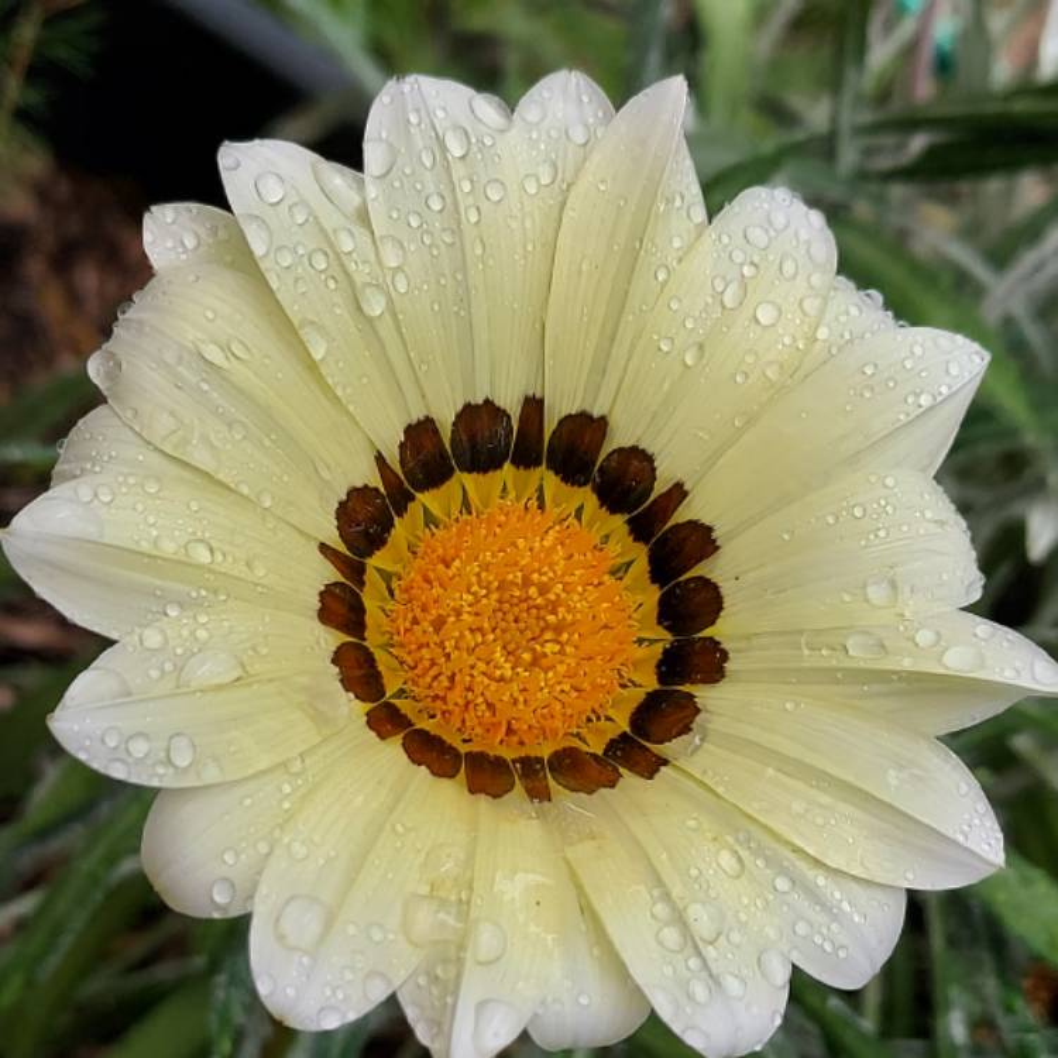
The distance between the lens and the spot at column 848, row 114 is 203 millimeters.
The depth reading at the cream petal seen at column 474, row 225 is 146 millimeters.
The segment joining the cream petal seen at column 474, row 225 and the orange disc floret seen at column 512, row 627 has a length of 31 millimeters.
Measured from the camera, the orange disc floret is 158 millimeters away.
